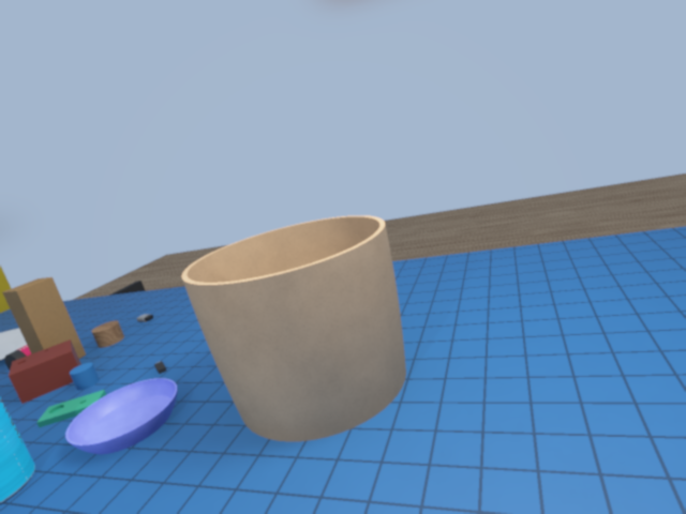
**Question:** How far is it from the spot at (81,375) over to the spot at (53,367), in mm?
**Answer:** 60 millimeters

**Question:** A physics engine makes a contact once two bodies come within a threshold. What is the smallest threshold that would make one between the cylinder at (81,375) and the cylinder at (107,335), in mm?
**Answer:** 129 millimeters

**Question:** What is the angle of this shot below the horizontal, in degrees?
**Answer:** 15°

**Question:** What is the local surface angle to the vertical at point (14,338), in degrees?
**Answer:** 76°

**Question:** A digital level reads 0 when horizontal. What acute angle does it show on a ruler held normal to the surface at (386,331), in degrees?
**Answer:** 4°

